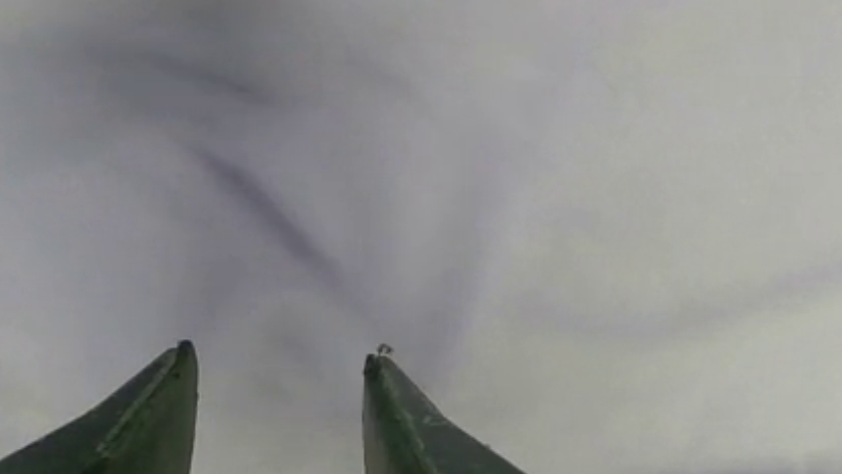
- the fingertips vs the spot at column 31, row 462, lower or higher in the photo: higher
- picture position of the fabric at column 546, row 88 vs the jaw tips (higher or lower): higher
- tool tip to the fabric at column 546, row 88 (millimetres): 142
